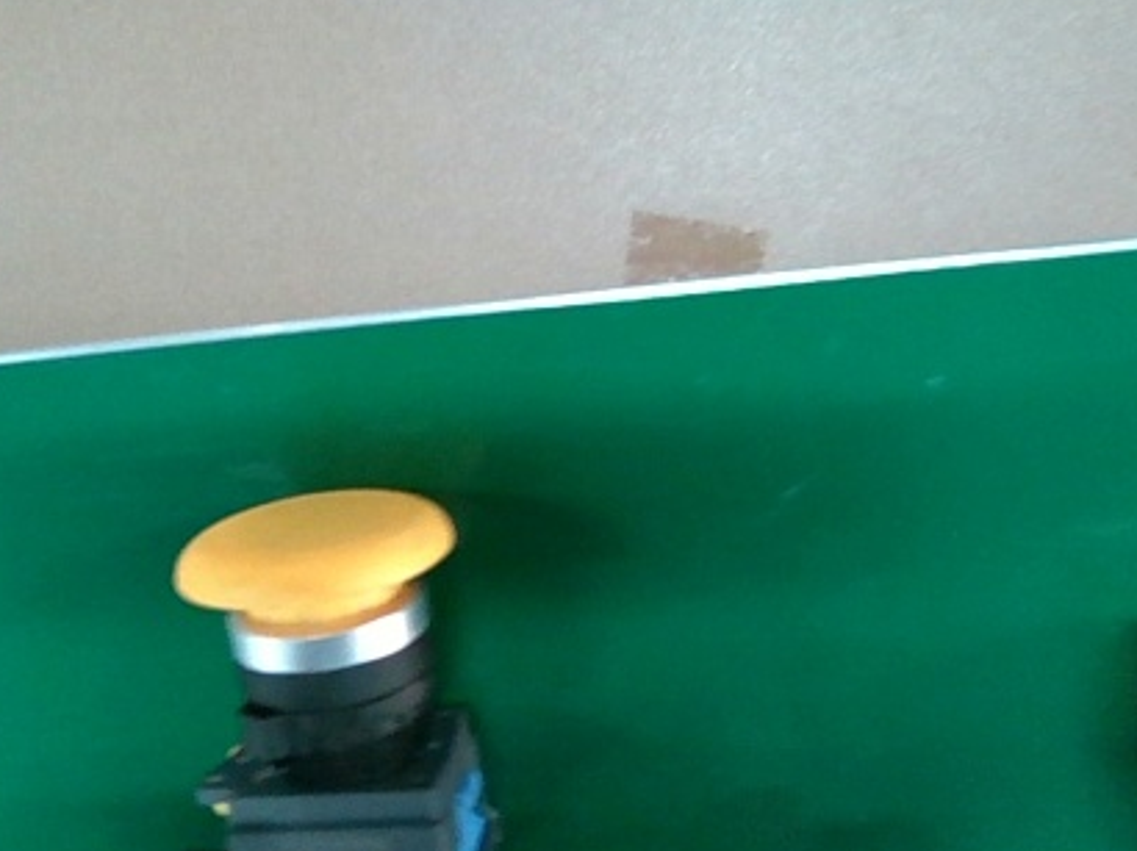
What's the z-distance of the yellow-capped button from the camera, in mm? 150
how big is the yellow-capped button lengthwise
Use mm. 38
